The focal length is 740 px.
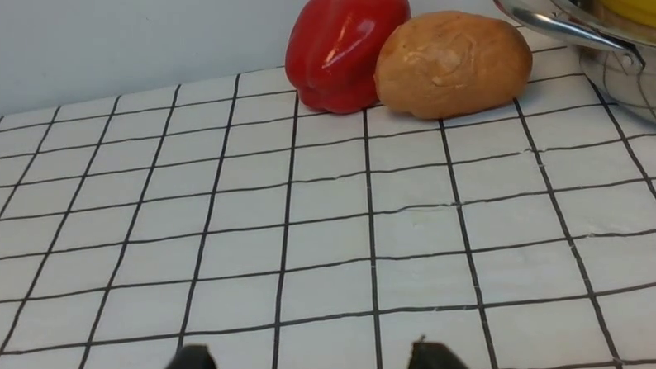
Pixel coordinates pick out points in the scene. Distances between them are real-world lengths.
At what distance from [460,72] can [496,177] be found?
0.211 ft

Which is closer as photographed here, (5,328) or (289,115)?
(5,328)

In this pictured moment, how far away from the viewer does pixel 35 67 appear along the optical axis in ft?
1.814

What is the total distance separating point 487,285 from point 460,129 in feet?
0.453

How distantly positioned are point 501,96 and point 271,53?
0.623 feet

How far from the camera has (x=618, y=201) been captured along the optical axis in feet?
1.242

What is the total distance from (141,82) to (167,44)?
3.9cm

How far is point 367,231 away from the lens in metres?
0.390

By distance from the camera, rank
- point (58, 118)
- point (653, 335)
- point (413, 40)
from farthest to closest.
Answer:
point (58, 118) > point (413, 40) > point (653, 335)

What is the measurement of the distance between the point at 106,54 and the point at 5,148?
3.95 inches

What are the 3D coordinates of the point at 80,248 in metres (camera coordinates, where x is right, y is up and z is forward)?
(-0.141, -0.036, 0.417)

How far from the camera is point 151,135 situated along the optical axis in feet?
1.686

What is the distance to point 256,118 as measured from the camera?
510 mm

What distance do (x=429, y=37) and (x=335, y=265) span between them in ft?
0.486

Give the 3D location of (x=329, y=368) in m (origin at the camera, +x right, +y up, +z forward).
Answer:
(0.001, -0.079, 0.317)

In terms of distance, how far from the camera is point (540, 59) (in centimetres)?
50.9

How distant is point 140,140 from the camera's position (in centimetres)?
51.0

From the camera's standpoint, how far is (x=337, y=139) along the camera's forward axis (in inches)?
18.52

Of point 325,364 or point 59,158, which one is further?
point 59,158

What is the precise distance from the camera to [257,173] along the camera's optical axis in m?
0.453

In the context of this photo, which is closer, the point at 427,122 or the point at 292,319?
the point at 292,319

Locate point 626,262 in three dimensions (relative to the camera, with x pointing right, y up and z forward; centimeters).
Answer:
(13.5, -3.6, 34.3)

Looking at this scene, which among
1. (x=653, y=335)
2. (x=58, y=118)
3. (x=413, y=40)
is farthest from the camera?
(x=58, y=118)
